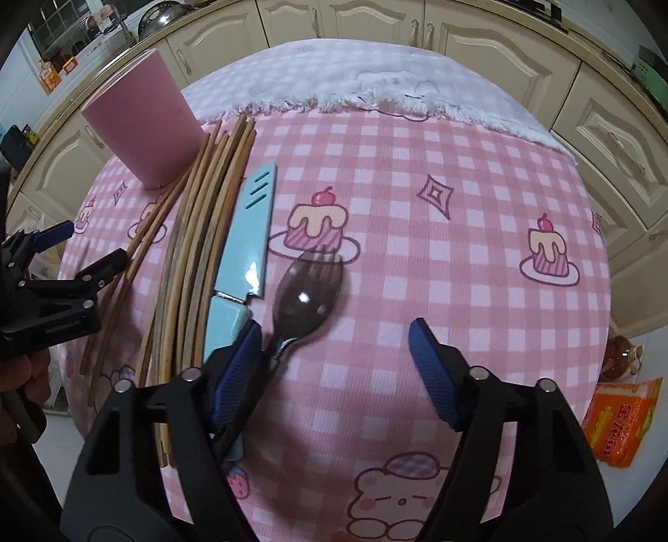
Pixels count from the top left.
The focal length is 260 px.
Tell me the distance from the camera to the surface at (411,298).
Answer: Maybe 12.8 centimetres.
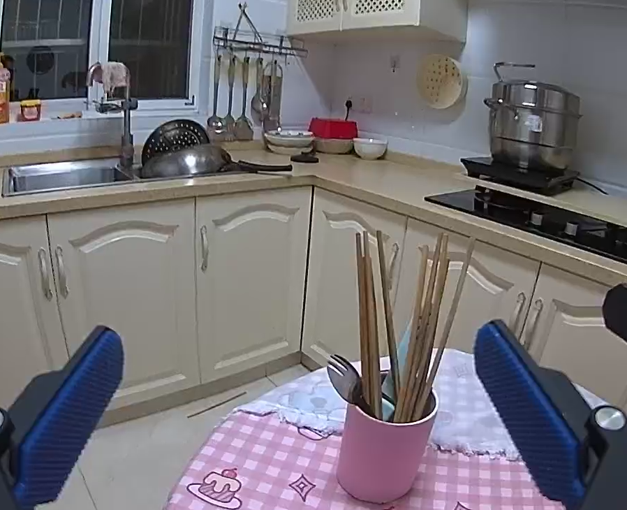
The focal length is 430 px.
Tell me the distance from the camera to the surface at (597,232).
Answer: Maybe 95.3 centimetres.
